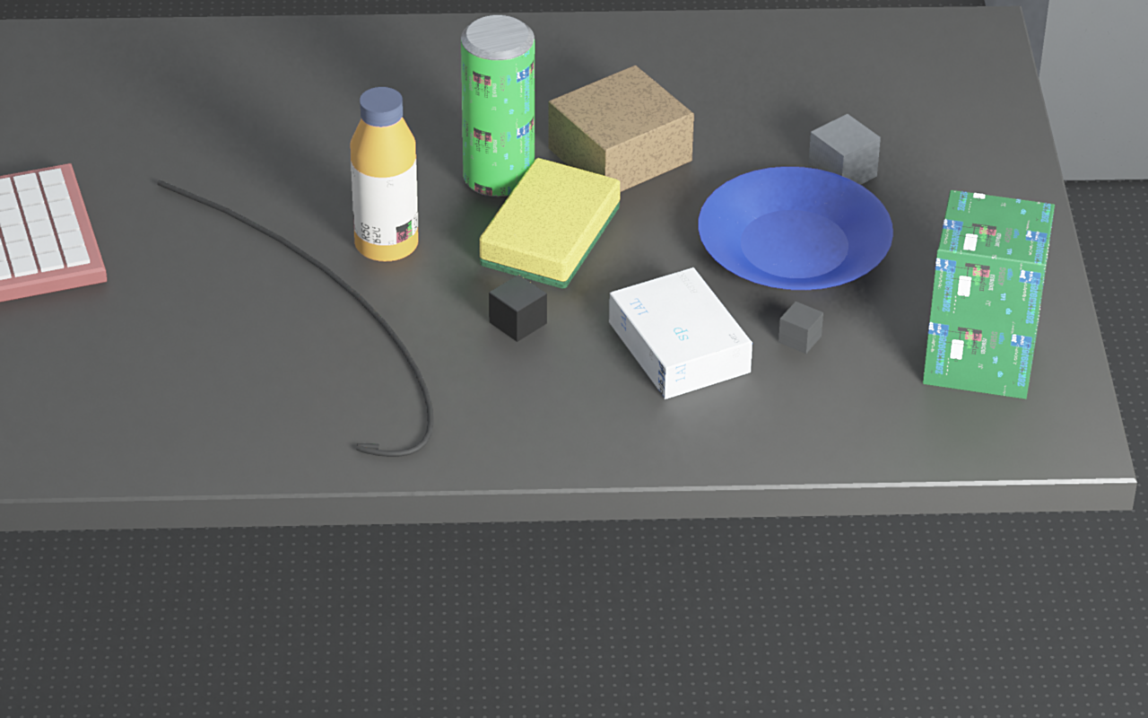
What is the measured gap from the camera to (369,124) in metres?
2.275

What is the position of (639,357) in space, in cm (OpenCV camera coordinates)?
(4.6, -0.1, 225.9)

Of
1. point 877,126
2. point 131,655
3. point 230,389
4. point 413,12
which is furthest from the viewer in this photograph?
point 413,12

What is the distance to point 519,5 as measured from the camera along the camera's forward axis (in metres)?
3.670

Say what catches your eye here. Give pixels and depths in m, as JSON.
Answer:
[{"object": "can", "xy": [497, 104], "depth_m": 2.339}, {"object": "plate", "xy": [795, 228], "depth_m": 2.371}]

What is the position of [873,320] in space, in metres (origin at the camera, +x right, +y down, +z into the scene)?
(0.214, -0.027, 2.300)

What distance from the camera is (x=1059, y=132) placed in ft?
11.123

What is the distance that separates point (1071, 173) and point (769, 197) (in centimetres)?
111.1

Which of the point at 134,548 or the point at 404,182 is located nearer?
the point at 404,182

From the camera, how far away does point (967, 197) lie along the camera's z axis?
2211 mm

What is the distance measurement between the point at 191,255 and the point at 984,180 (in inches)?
23.44

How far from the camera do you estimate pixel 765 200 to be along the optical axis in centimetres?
238.7

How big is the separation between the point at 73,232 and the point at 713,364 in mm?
482

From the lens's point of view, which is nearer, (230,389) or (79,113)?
(230,389)

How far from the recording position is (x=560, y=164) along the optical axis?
7.840 feet

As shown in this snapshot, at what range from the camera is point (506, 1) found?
367.6 cm

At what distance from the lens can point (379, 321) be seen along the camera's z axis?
228.9 cm

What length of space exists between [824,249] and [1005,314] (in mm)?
201
